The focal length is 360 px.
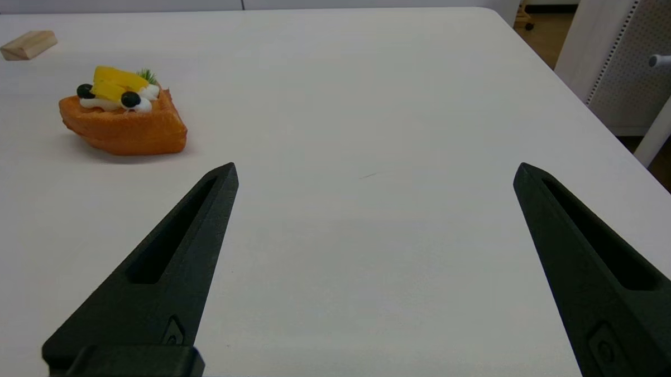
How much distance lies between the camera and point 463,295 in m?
0.251

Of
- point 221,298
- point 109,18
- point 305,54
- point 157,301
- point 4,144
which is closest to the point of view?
point 157,301

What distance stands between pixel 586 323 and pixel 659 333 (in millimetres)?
19

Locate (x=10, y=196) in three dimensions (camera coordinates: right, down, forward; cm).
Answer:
(-28.8, 0.7, 32.2)

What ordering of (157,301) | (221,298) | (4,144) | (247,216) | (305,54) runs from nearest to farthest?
(157,301) < (221,298) < (247,216) < (4,144) < (305,54)

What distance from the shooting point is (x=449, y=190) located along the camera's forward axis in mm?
314

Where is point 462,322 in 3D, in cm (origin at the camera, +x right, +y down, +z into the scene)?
(8.5, 9.0, 23.9)

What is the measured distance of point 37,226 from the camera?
298 millimetres

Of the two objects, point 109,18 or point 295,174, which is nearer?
point 295,174

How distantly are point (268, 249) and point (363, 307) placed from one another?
3.39 inches

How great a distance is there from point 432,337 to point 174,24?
0.568 m

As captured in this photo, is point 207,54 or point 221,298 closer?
point 221,298

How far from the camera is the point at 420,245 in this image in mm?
279

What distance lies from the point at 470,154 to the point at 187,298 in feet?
1.012

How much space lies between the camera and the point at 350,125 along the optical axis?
0.374m

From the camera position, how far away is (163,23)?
1.820ft

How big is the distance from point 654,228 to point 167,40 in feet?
1.963

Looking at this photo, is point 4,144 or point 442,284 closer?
point 442,284

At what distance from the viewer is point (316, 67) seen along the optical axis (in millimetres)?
456

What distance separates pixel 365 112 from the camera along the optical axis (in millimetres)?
387

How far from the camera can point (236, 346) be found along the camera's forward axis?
0.234m

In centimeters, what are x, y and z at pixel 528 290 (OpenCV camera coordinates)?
(13.8, 7.3, 25.3)

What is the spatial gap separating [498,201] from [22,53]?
60.4 centimetres
